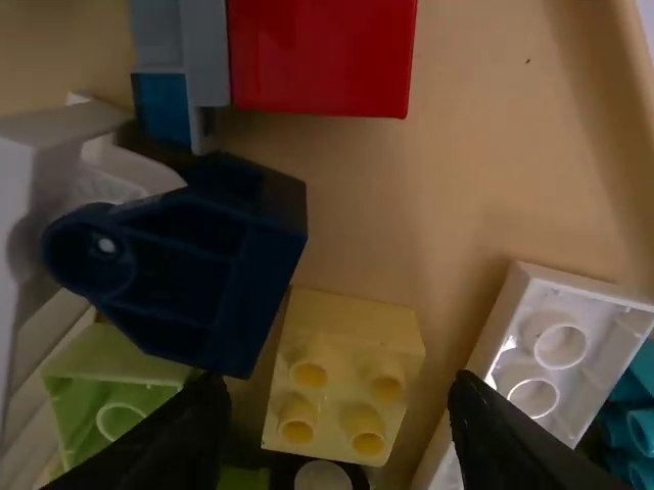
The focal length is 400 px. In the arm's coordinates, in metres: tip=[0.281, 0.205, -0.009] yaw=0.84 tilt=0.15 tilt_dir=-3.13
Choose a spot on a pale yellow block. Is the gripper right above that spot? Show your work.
Pale yellow block: at (342, 379)
Where the gripper would land: (337, 393)
Error right in the picture ≈ 0.002 m
Error up in the picture ≈ 0.007 m
Picture right, in the arm's axes = (cos(yaw), sin(yaw)) = (cos(0.84), sin(0.84)) = (0.667, 0.745)
Picture up, in the arm's axes = (-sin(yaw), cos(yaw)) = (-0.745, 0.667)
Move = error right * picture right + error up * picture up = 0.002 * (0.667, 0.745) + 0.007 * (-0.745, 0.667) = (-0.004, 0.006) m
New position = tip + move = (0.281, 0.205) + (-0.004, 0.006) = (0.277, 0.211) m
Distance to move = sqrt((-0.004)^2 + 0.006^2) = 0.007 m
Lined up (within 0.02 m)? 0.007 < 0.02, so yes
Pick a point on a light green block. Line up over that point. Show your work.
Light green block: at (113, 392)
Where the gripper would land: (337, 393)
Error right in the picture ≈ -0.048 m
Error up in the picture ≈ 0.007 m
Picture right, in the arm's axes = (cos(yaw), sin(yaw)) = (cos(0.84), sin(0.84)) = (0.667, 0.745)
Picture up, in the arm's axes = (-sin(yaw), cos(yaw)) = (-0.745, 0.667)
Move = error right * picture right + error up * picture up = -0.048 * (0.667, 0.745) + 0.007 * (-0.745, 0.667) = (-0.037, -0.031) m
New position = tip + move = (0.281, 0.205) + (-0.037, -0.031) = (0.244, 0.174) m
Distance to move = sqrt((-0.037)^2 + (-0.031)^2) = 0.048 m
Lined up to begin with (within 0.02 m)? 0.048 >= 0.02, so no
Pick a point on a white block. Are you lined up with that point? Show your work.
White block: at (542, 357)
Where the gripper would land: (337, 393)
Error right in the picture ≈ 0.051 m
Error up in the picture ≈ 0.005 m
Picture right, in the arm's axes = (cos(yaw), sin(yaw)) = (cos(0.84), sin(0.84)) = (0.667, 0.745)
Picture up, in the arm's axes = (-sin(yaw), cos(yaw)) = (-0.745, 0.667)
Move = error right * picture right + error up * picture up = 0.051 * (0.667, 0.745) + 0.005 * (-0.745, 0.667) = (0.030, 0.041) m
New position = tip + move = (0.281, 0.205) + (0.030, 0.041) = (0.311, 0.246) m
Distance to move = sqrt(0.030^2 + 0.041^2) = 0.051 m
Lined up (within 0.02 m)? 0.051 >= 0.02, so no
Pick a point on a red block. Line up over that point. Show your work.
Red block: at (322, 52)
Where the gripper would land: (337, 393)
Error right in the picture ≈ -0.001 m
Error up in the picture ≈ 0.073 m
Picture right, in the arm's axes = (cos(yaw), sin(yaw)) = (cos(0.84), sin(0.84)) = (0.667, 0.745)
Picture up, in the arm's axes = (-sin(yaw), cos(yaw)) = (-0.745, 0.667)
Move = error right * picture right + error up * picture up = -0.001 * (0.667, 0.745) + 0.073 * (-0.745, 0.667) = (-0.055, 0.048) m
New position = tip + move = (0.281, 0.205) + (-0.055, 0.048) = (0.226, 0.253) m
Distance to move = sqrt((-0.055)^2 + 0.048^2) = 0.073 m
Lined up to begin with (within 0.02 m)? 0.073 >= 0.02, so no
